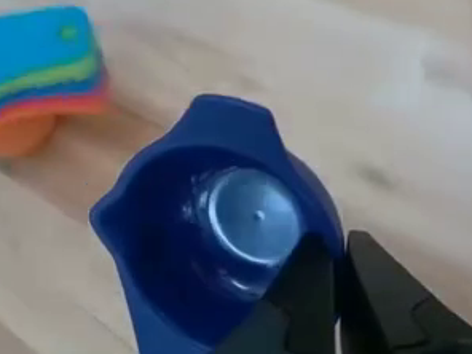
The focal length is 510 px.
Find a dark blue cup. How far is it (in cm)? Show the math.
Location: (214, 203)
Opposite edges: (123, 283), (294, 158)
Size in pixels = sqrt((294 - 123)^2 + (283 - 158)^2) = 212 px
Physical size ≈ 4.9 cm
Distance from the camera = focal length * physical size / size in pixels = 510 * 4.9 / 212 = 11.8 cm
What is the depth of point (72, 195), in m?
0.321
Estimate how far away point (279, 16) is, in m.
0.269
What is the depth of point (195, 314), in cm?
12.0
